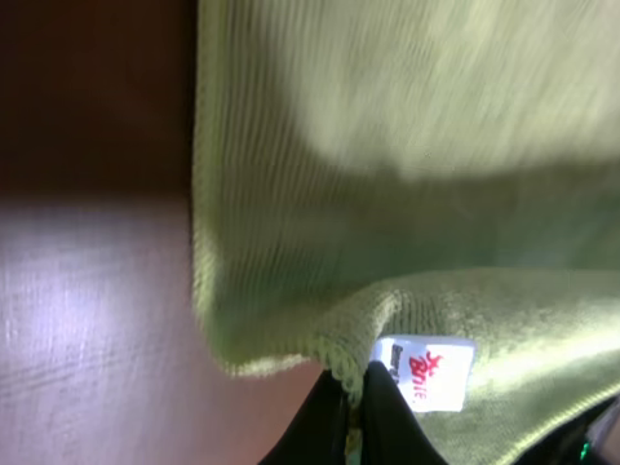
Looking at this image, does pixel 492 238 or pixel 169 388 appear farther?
pixel 492 238

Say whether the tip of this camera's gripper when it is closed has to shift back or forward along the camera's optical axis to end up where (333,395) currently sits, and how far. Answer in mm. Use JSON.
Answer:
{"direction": "back", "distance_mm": 20}

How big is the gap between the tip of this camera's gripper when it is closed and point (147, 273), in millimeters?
56

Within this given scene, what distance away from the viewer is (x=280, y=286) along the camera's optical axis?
0.132 meters

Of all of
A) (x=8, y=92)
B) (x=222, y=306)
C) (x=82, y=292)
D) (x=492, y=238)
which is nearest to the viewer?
(x=8, y=92)

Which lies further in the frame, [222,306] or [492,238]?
[492,238]

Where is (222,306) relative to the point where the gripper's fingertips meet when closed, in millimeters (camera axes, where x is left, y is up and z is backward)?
(33, 13, -29)

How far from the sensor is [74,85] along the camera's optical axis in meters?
0.084

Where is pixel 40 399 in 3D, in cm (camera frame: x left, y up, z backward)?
(6.6, -4.1, -10.9)

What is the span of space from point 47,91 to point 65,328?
0.054 m

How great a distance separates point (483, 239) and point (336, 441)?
13.5 centimetres

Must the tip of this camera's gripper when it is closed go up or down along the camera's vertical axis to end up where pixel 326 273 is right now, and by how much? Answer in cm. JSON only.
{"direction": "up", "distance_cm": 2.1}

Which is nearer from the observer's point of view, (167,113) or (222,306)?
(167,113)

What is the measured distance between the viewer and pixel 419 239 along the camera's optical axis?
0.157 meters

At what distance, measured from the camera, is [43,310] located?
10.0cm

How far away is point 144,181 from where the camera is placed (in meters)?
0.099

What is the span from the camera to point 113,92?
88 mm

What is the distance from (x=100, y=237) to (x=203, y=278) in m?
0.029

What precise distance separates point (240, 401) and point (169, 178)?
8.5cm

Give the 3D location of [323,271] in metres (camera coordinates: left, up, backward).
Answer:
(-0.005, -0.013, -0.138)

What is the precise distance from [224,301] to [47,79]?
0.068 metres

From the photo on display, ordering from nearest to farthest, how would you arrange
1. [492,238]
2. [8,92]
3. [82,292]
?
[8,92], [82,292], [492,238]

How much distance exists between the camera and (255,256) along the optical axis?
12.5 cm

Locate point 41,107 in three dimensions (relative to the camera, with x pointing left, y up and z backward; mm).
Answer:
(50, 23, -83)

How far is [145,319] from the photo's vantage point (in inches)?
4.48

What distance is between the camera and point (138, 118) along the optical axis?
3.66 inches
